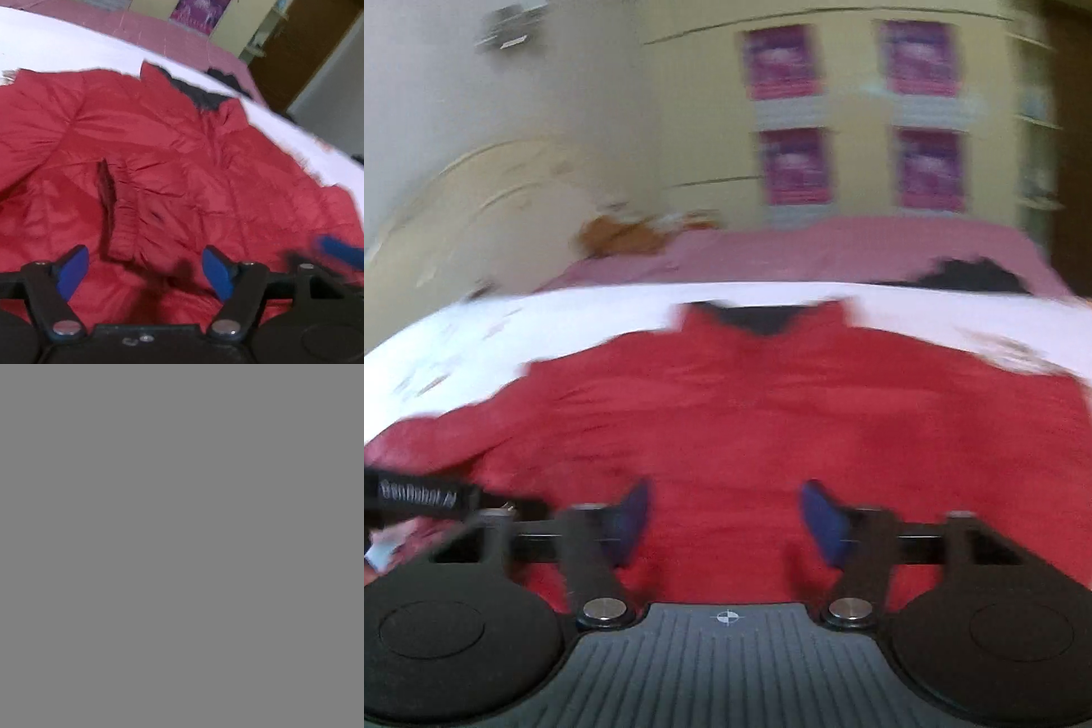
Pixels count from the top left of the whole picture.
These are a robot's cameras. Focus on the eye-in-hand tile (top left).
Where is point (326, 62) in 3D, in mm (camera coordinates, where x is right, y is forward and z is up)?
(1763, 2701, 1406)

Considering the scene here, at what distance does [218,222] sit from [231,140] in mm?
141

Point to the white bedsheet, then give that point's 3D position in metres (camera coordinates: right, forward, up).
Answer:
(8, 38), at (-0.241, 0.296, 0.212)

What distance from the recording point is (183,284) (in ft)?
0.624

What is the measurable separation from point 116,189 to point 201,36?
7.579 ft

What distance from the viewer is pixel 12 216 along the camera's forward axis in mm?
156

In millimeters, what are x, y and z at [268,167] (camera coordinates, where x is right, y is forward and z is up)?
(123, 372, 21)

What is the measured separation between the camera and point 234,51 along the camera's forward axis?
7.341 ft

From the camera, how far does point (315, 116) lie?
2894mm

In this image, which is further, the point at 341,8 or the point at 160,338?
the point at 341,8

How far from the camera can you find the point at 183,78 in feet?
1.482

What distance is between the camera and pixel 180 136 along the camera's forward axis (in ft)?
0.999

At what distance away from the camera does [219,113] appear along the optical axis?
39.4 centimetres

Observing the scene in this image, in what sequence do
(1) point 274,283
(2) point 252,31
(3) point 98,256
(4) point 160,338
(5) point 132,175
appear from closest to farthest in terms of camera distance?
(4) point 160,338 < (1) point 274,283 < (3) point 98,256 < (5) point 132,175 < (2) point 252,31

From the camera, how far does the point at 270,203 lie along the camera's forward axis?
32.5 centimetres

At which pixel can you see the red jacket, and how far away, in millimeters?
[154, 166], 257 millimeters

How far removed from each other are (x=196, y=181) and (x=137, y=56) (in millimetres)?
274

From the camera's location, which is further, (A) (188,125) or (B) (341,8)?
(B) (341,8)

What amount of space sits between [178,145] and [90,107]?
10.2 cm
